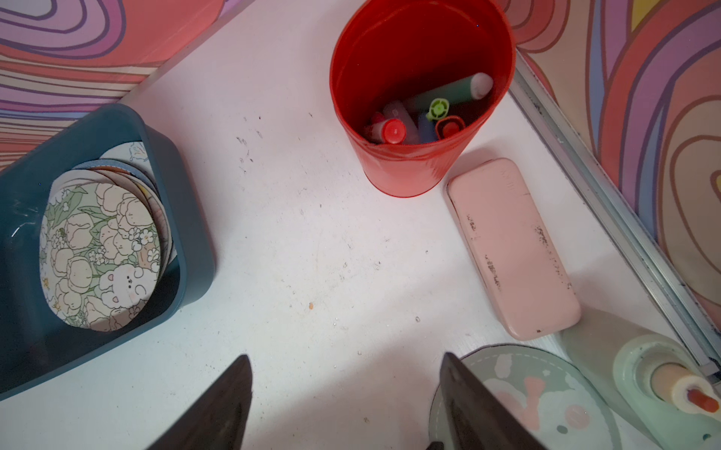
If the pale pink case at column 529, row 289 were shoved to the left across the picture, would it head toward the edge or the middle?
the middle
To slide the pale pink case at column 529, row 289 away from the centre of the photo, which side of it should I push, left or right?
left
